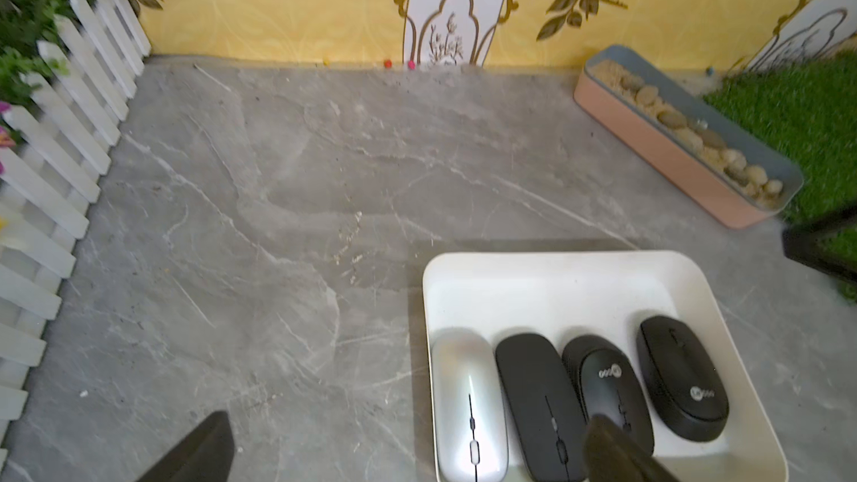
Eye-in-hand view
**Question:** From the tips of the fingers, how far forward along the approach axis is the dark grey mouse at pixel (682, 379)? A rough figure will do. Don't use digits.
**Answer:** seventeen centimetres

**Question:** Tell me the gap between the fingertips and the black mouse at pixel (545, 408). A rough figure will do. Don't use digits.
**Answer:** twenty-six centimetres

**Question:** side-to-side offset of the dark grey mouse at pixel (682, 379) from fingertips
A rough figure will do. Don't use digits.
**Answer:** twenty-four centimetres to the right

